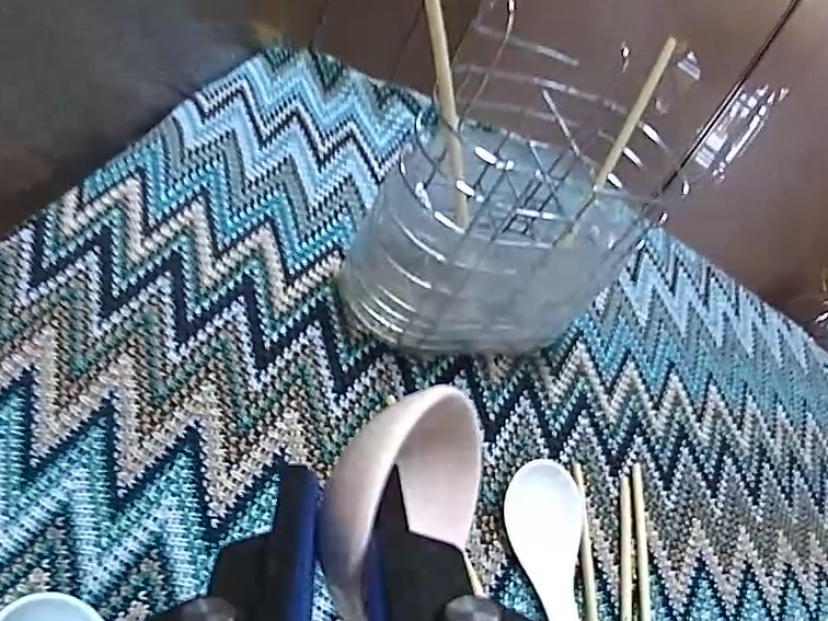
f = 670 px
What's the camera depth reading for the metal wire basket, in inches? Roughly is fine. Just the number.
11
